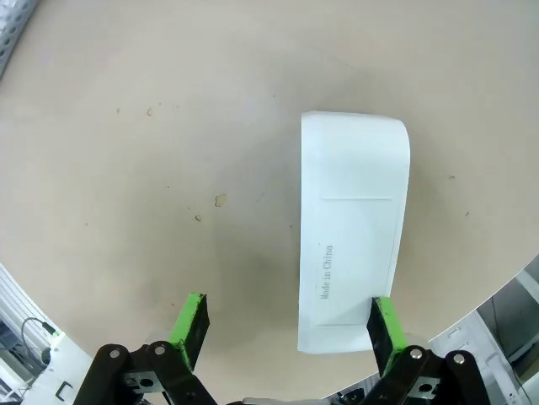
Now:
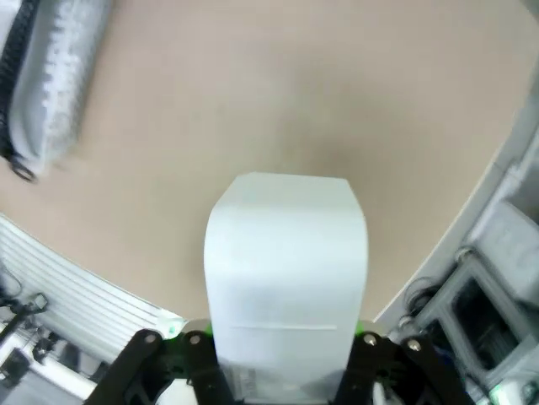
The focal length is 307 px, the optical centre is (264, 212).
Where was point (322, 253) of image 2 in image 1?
moved
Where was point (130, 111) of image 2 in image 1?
[46, 63]
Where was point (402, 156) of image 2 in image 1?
hidden
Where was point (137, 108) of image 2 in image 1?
[53, 62]
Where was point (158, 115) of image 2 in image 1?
[69, 77]
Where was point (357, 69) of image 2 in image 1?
[344, 98]
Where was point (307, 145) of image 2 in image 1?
[231, 184]
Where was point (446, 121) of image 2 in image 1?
[448, 223]
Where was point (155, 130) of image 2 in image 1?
[61, 95]
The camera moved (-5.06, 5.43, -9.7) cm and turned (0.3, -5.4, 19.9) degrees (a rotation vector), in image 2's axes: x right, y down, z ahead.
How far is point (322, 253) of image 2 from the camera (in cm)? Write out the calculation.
Match in image 1: it moved, so can't triangulate
Depth ≈ 8.0 cm
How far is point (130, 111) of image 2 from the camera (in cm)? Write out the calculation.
Match in image 1: (46, 63)
Lens distortion: too large to triangulate
Depth ≈ 31.1 cm
